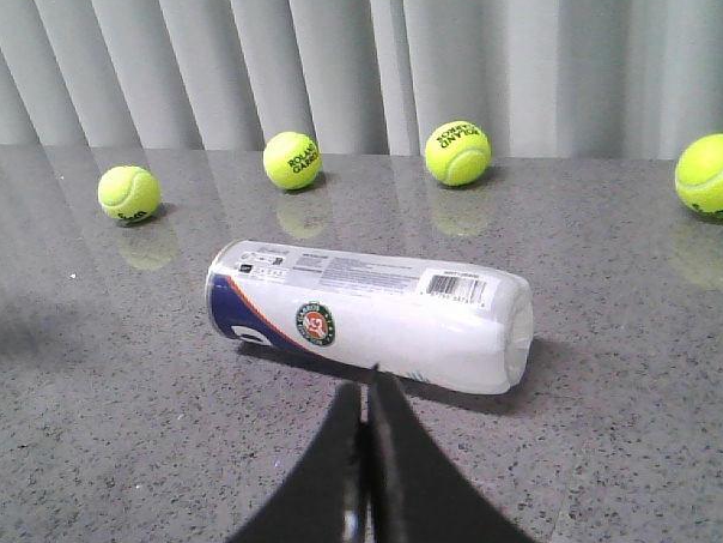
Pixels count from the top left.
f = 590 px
Question: camera to point (570, 332) distance pls
Answer in millimeters. Return JSON.
Answer: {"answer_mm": 387}

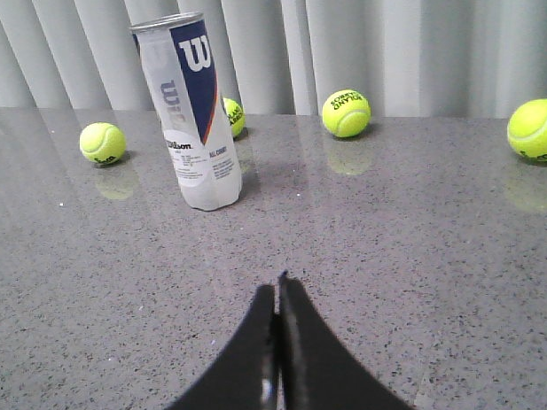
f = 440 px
Question: camera to point (328, 298) distance pls
Answer in millimeters. Return JSON.
Answer: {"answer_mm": 349}

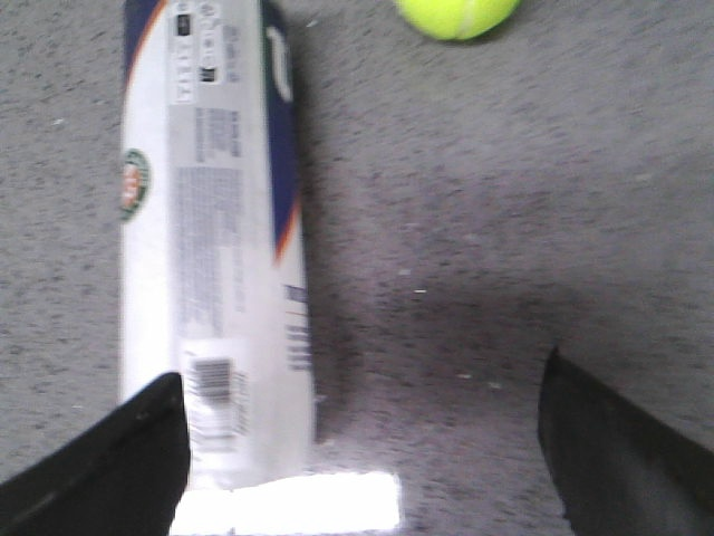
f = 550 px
Question: camera to point (513, 399) distance pls
Answer in millimeters. Return JSON.
Answer: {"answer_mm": 251}

